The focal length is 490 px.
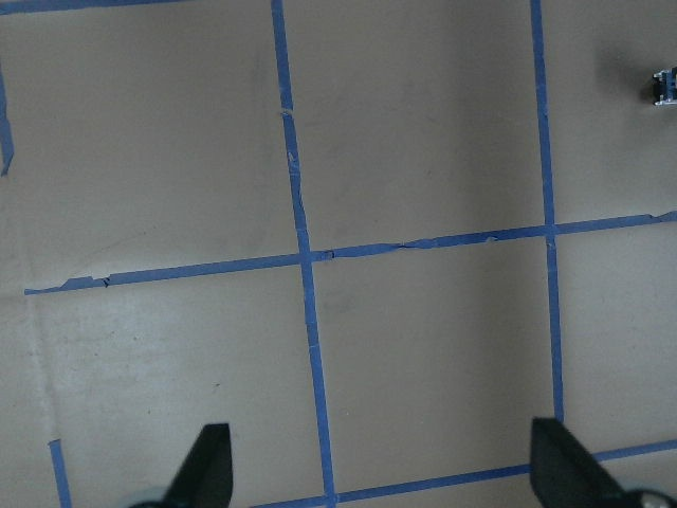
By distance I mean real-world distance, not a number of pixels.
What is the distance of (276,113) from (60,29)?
196 millimetres

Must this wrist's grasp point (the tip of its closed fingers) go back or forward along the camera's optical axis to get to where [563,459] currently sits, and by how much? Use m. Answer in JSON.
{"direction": "back", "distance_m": 0.036}

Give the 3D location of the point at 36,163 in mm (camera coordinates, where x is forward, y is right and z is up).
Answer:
(426, -269, 76)

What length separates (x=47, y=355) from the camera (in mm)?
442

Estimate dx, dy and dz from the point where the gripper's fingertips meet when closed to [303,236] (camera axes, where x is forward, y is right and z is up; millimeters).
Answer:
(296, -50, 73)

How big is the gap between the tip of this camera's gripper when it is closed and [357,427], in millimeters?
338

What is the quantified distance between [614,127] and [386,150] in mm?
225

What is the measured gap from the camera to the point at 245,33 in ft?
1.42

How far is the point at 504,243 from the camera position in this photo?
47.5 centimetres

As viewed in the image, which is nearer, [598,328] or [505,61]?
[505,61]

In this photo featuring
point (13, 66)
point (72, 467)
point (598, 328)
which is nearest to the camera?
point (13, 66)

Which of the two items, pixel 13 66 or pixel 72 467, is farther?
pixel 72 467

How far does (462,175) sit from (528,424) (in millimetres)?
261

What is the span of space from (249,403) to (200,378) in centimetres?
5.2

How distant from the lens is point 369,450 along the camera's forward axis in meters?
0.48

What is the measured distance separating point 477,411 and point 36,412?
0.42 m

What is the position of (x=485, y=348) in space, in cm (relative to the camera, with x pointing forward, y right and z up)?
(48.3, 13.9, -9.7)

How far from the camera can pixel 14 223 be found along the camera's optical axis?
429 millimetres

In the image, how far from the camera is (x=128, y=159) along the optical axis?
433 millimetres

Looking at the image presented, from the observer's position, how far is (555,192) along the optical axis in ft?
1.56

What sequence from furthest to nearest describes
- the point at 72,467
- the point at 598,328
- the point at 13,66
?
the point at 598,328 > the point at 72,467 > the point at 13,66

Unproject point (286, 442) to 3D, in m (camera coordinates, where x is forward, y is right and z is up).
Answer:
(0.473, -0.057, -0.186)

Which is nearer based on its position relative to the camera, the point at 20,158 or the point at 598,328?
the point at 20,158

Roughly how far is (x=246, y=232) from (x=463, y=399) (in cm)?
26.8

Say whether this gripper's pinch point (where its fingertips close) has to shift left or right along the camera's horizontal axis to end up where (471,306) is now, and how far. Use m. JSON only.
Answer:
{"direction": "right", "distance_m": 0.113}

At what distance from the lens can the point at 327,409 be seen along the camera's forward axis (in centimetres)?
47.4

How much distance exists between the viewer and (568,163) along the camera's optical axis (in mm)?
473
